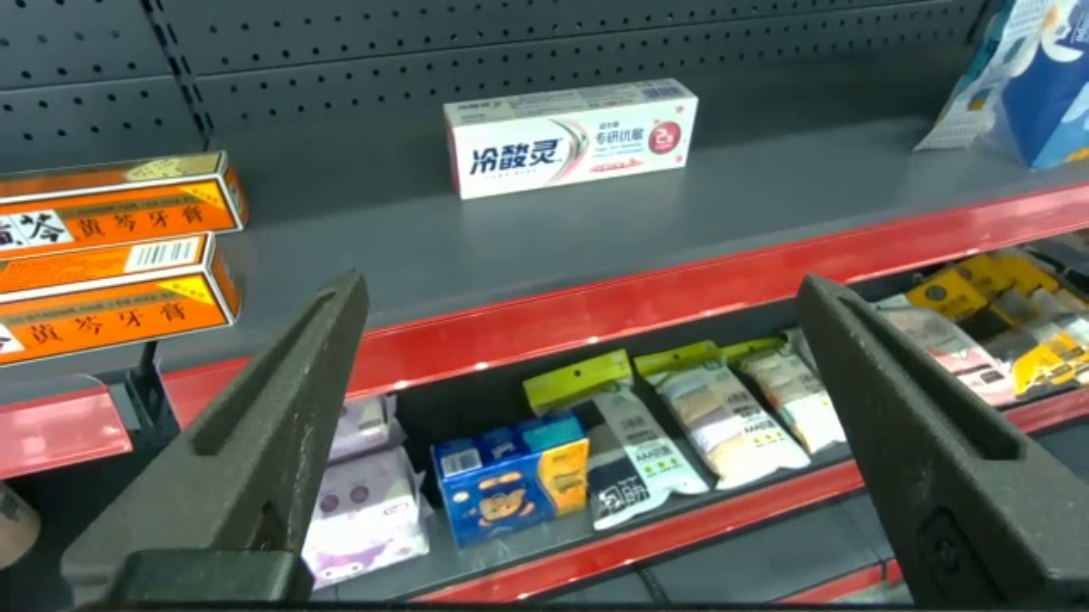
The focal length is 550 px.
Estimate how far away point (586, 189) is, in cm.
43.5
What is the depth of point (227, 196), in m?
0.386
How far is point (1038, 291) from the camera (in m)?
0.871
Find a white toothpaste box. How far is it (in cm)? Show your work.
Pixel: (570, 140)
Edge pixels: (451, 152), (695, 116)
Apparent size = sqrt((695 - 451)^2 + (152 - 116)^2) = 247 px
Physical size: about 19.3 cm
Distance = focal length * physical size / apparent size = 550 * 19.3 / 247 = 43.0 cm
